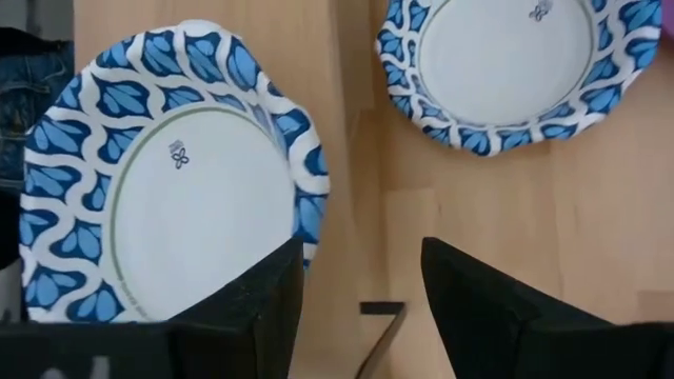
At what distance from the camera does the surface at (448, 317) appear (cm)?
Around 8.7 cm.
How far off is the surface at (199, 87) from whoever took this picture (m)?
Around 0.175 m.
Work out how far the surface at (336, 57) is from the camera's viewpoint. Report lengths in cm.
Around 18.1 cm.
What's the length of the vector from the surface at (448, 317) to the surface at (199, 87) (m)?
Around 0.157 m.
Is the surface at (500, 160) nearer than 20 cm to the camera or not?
Nope.
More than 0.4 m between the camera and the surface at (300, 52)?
Nope.
